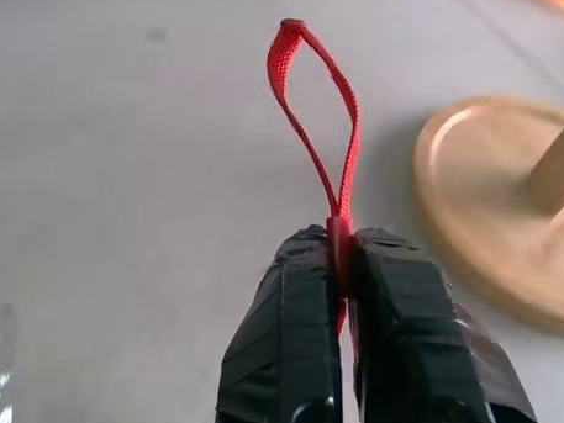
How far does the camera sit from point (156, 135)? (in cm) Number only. 21.8
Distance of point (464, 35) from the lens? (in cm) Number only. 29.6
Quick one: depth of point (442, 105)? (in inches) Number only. 10.0
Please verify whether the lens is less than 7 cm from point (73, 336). no
